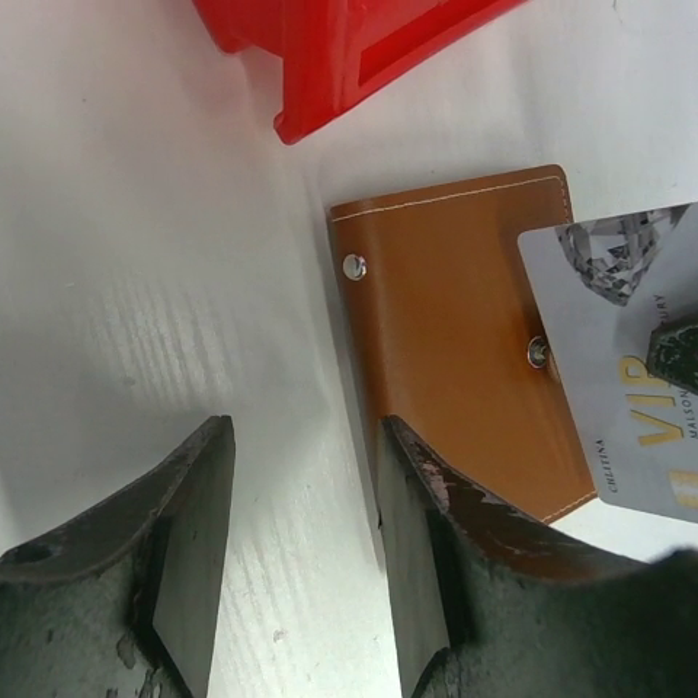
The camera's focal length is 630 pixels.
**Question:** Scanning the photo bottom row first and moving up, which gets encountered later, the wallet at column 445, row 323 or the silvery credit card at column 690, row 464?
[a] the silvery credit card [b] the wallet
**Answer:** b

**Question:** From the camera's view, which way should the gripper move to get away from the silvery credit card at column 690, row 464: right or left?
[a] right [b] left
**Answer:** b

**Question:** Imagine showing someone this image flipped left-to-right; which object would they see farther left, the silvery credit card at column 690, row 464 or the wallet at column 445, row 323?
[a] the wallet [b] the silvery credit card
**Answer:** b

**Question:** In pixel coordinates with the origin at the top-left and y increasing downward, which has the smaller y value: the silvery credit card at column 690, row 464 or the wallet at column 445, row 323?
[a] the wallet [b] the silvery credit card
**Answer:** a

